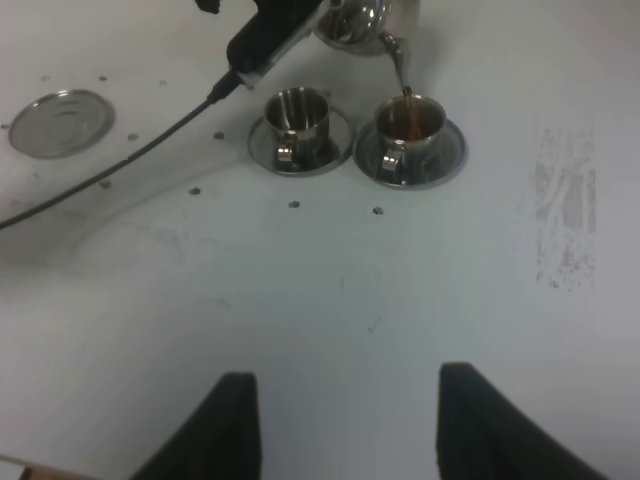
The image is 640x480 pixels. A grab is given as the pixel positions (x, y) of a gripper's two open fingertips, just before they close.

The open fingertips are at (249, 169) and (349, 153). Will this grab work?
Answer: No

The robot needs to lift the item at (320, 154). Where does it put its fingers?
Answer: [[249, 145], [345, 131]]

